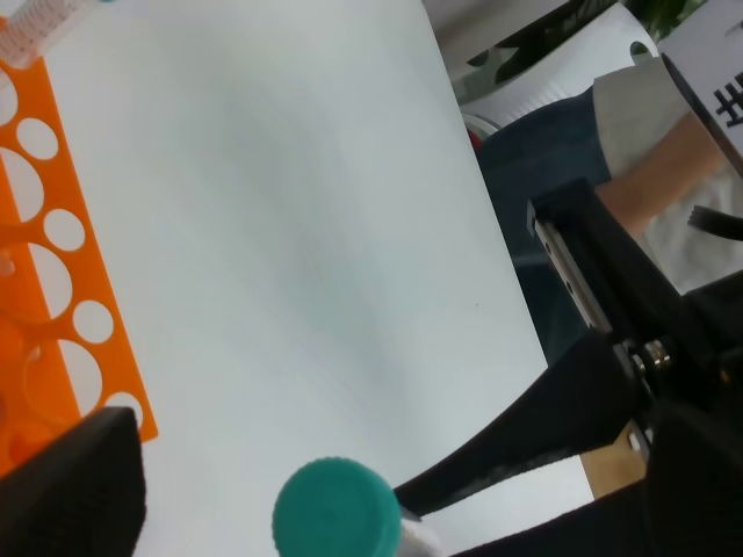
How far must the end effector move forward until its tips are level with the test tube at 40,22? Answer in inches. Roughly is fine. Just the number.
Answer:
6
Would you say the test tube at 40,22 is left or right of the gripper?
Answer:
left
